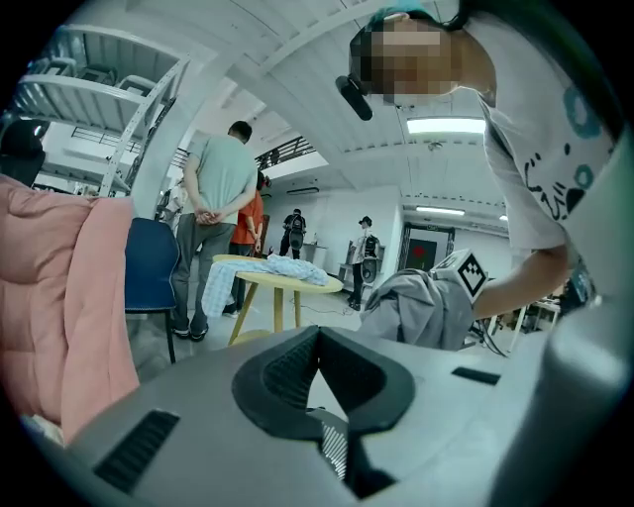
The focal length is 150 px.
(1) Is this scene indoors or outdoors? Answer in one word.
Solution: Indoors
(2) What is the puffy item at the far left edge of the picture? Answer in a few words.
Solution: A pink padded garment
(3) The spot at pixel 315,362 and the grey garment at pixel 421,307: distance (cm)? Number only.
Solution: 15.8
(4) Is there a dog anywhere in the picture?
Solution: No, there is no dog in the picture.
